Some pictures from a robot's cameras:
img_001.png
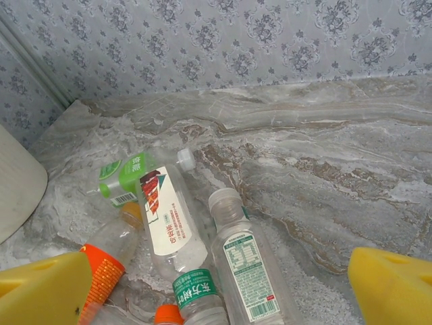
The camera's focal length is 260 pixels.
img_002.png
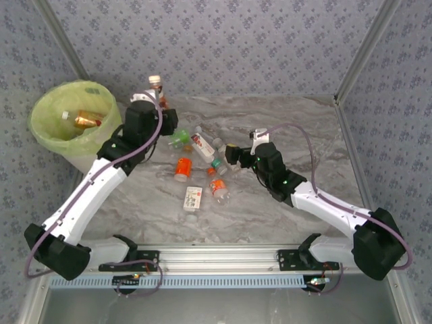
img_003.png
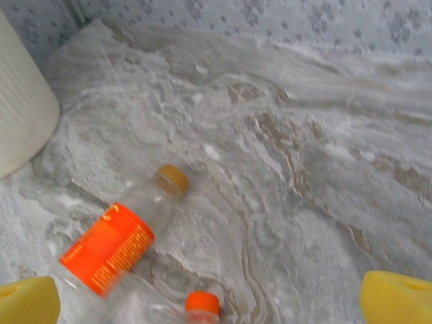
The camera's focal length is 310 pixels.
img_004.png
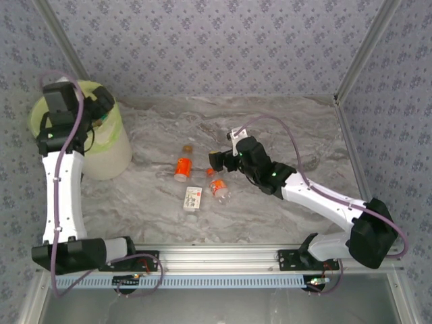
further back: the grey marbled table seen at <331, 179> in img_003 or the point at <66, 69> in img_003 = point at <66, 69> in img_003
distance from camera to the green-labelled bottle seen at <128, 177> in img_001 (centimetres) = 36.9
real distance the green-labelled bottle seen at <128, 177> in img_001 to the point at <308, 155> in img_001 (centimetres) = 25.6
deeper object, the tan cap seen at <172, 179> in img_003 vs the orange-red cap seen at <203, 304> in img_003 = tan cap
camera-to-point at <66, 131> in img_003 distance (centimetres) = 47.2
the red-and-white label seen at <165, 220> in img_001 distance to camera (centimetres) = 28.8
